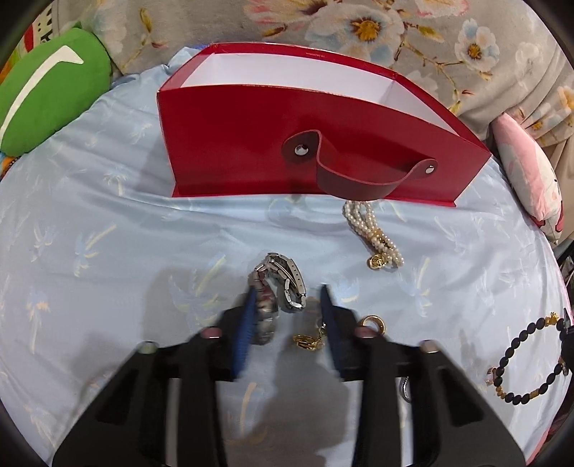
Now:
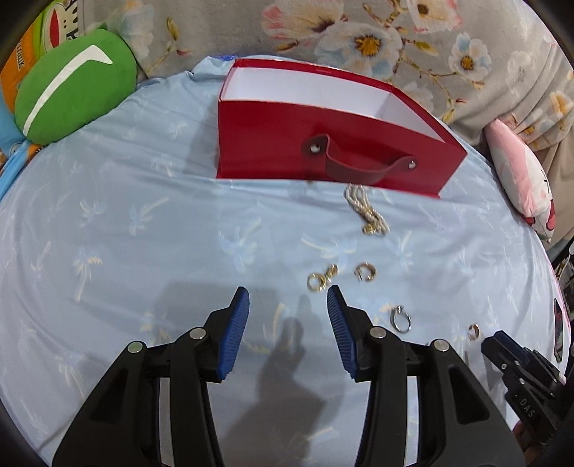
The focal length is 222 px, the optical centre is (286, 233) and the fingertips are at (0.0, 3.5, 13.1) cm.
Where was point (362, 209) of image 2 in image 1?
[367, 233]
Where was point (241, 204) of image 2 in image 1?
[200, 235]
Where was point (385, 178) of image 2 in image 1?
[397, 188]
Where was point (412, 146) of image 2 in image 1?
[424, 141]
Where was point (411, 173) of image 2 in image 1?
[426, 179]
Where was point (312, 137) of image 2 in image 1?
[298, 134]
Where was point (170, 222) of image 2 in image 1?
[114, 261]
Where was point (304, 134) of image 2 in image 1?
[286, 131]
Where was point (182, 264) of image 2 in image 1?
[126, 322]
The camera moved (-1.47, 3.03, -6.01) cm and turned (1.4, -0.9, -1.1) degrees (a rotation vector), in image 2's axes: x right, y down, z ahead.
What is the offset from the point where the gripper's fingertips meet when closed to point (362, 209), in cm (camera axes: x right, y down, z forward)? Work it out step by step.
In image 1: (367, 233)
Lens distortion: small
Without the rotation = (367, 233) rotated by (-1.4, 0.9, 1.1) degrees = (371, 240)
Disparity in y = 240 - 209 = 31 px
Pixels from centre = 240 - 233 = 7 px
Depth = (focal length * move down - pixels from centre * move ahead) / disparity = (222 * 3.03 - 7 * (-6.01)) / 31 = (672.66 - (-42.07)) / 31 = 714.73 / 31 = 23.1 cm
Right of the camera ~ 8.3 cm
Down from the camera ~ -2.6 cm
Offset = (right, down, depth) - fingertips = (8.3, -2.6, 23.1) - (0.0, 3.5, 13.1) = (8.3, -6.1, 10.0) cm
Would closing now pinch that exact spot? no
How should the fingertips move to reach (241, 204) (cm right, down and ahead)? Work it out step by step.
In image 1: (200, 235)
Lens distortion: too large to triangulate
Depth ~ 20.7 cm
Right of the camera = (x - centre x) * depth / focal length = (241 - 286) * 20.7 / 222 = -4.2 cm
Down from the camera = (y - centre y) * depth / focal length = (204 - 233) * 20.7 / 222 = -2.7 cm
Offset = (right, down, depth) - fingertips = (-4.2, -2.7, 20.7) - (0.0, 3.5, 13.1) = (-4.2, -6.2, 7.6) cm
Would closing now pinch that exact spot? no
